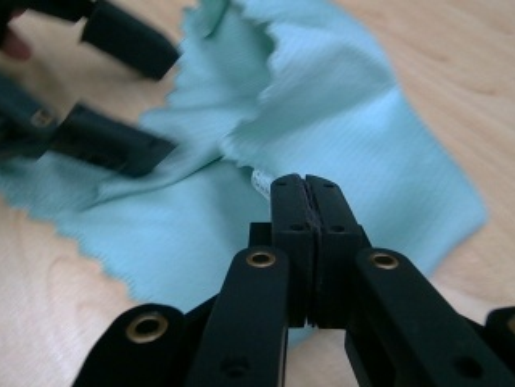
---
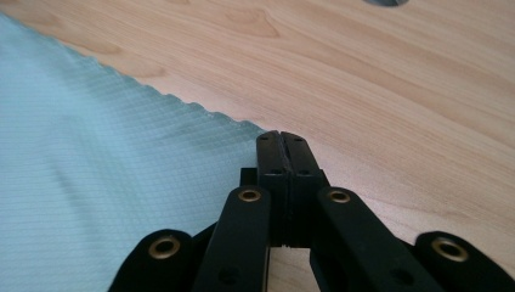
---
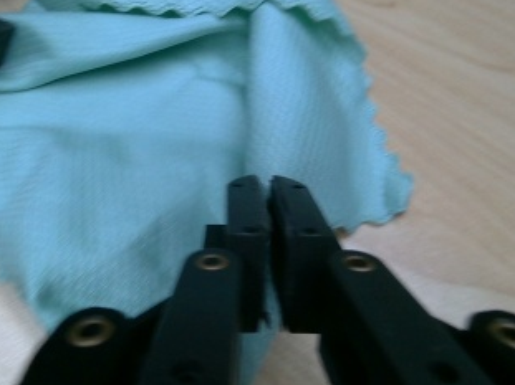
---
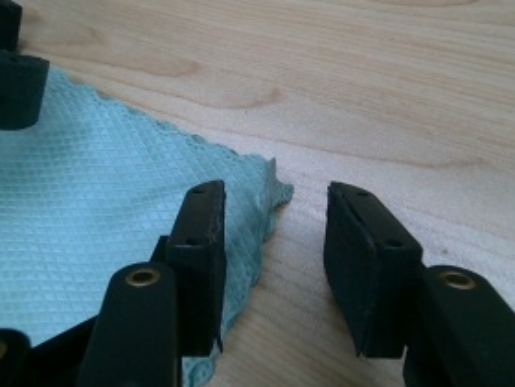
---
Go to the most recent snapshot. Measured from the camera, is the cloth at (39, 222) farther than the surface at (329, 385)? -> yes
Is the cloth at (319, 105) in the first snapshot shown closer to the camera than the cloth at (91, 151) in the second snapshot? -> no
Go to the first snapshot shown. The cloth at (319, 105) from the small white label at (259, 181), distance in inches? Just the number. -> 2.0
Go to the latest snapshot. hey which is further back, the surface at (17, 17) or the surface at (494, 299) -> surface at (17, 17)
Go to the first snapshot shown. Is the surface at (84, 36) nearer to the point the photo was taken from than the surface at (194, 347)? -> no
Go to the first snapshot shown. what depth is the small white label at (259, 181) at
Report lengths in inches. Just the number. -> 5.7
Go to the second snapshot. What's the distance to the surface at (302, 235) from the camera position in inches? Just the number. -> 3.1
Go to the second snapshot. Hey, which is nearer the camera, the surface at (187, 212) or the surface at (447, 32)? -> surface at (187, 212)
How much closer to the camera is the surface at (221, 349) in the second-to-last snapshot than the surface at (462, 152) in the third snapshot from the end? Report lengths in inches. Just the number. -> 3.7
